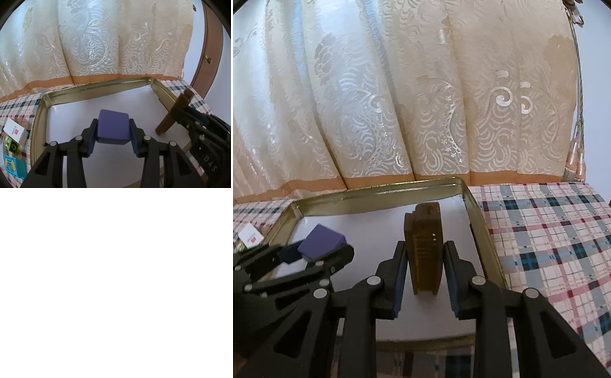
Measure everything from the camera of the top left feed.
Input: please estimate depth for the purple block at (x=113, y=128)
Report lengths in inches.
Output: About 3.7 inches.
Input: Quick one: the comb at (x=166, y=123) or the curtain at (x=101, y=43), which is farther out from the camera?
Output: The curtain, by depth.
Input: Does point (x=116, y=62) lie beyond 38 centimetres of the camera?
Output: nope
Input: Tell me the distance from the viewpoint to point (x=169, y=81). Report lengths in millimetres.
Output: Roughly 323 millimetres.
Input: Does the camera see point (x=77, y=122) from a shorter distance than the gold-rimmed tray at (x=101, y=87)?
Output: yep
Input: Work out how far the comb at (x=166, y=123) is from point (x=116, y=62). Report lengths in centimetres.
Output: 20.1 centimetres or so.
